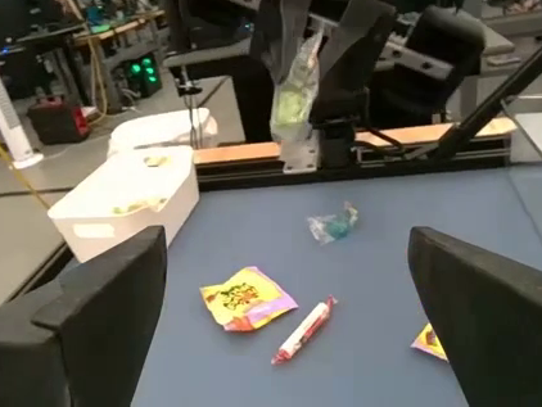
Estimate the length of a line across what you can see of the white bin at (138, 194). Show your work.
True span ≈ 19.9 cm
Opposite edges: (50, 217), (197, 187)
Span in the image = √((197 − 50)² + (217 − 187)²) = 150 px
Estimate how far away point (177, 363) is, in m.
0.37
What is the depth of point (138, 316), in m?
0.08
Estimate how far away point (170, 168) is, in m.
0.65
